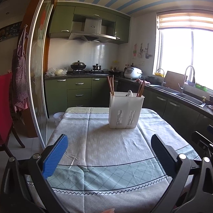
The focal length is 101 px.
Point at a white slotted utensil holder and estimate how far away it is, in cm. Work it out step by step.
Position in the image: (125, 111)
Edge pixels: (109, 109), (140, 112)
Apparent size = √((140 - 109)² + (112 - 109)²) = 31 px
True size ≈ 13.9 cm
Depth = focal length × true size / apparent size = 101 × 13.9 / 31 = 45.3 cm
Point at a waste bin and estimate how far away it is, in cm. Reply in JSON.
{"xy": [58, 117], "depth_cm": 155.8}
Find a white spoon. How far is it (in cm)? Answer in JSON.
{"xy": [130, 93], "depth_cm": 45.7}
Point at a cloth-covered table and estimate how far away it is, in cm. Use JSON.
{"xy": [106, 155], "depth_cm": 31.0}
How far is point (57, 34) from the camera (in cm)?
135.1
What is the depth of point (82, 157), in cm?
28.7
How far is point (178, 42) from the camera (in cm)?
116.8
